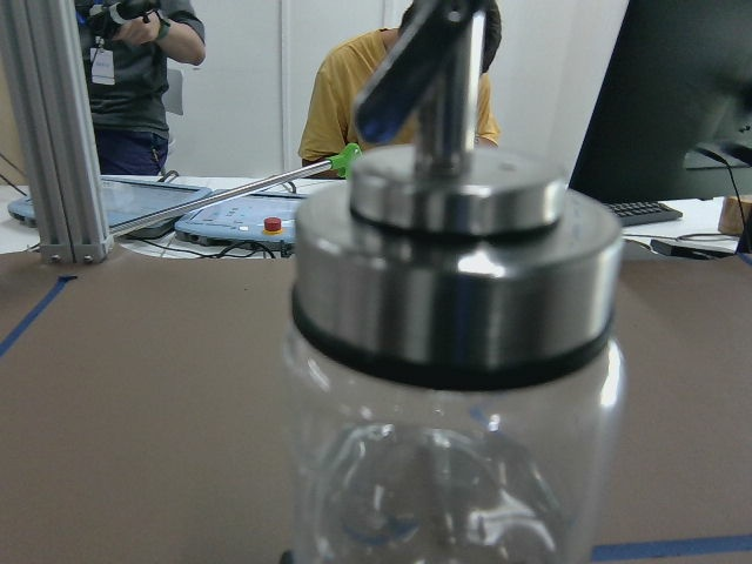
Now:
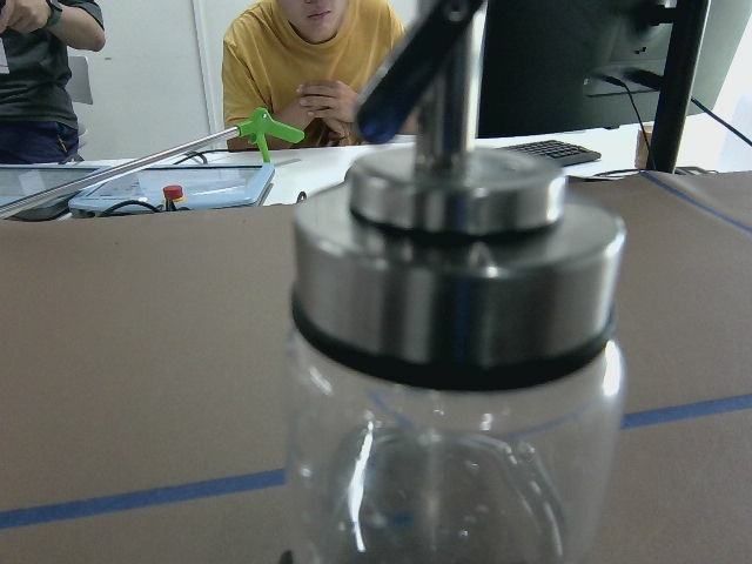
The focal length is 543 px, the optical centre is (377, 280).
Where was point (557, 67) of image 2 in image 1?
[660, 141]
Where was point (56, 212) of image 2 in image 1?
[162, 231]
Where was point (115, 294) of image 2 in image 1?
[253, 346]
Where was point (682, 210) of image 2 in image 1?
out of view
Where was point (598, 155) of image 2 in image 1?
[680, 214]
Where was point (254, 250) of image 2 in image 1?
hidden
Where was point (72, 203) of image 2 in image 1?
[178, 226]
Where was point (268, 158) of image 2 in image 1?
hidden
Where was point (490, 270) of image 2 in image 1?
moved
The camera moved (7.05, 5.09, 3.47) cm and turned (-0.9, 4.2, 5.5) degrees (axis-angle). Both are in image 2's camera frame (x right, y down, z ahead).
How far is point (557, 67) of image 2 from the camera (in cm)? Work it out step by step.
In image 1: (660, 141)
Lens distortion: small
Without the rotation = (660, 141) rotated by (0.9, -4.2, -5.5) degrees = (598, 113)
Parallax in y = 113 - 67 = 46 px
Pixels from centre = 113 - 280 = -167 px
Depth = (focal length · move down - pixels from centre · move ahead) / parallax = (543 · 5.09 - (-167) · 3.47) / 46 = (2763.87 - (-579.49)) / 46 = 3343.36 / 46 = 72.7 cm
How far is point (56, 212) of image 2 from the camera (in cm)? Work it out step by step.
In image 1: (162, 231)
Lens distortion: small
Without the rotation = (162, 231) rotated by (0.9, -4.2, -5.5) degrees = (110, 244)
Parallax in x = 110 - 56 = 54 px
Pixels from centre = 110 - 377 = -267 px
Depth = (focal length · move right - pixels from centre · move ahead) / parallax = (543 · 7.05 - (-267) · 3.47) / 54 = (3828.15 - (-926.49)) / 54 = 4754.64 / 54 = 88.0 cm
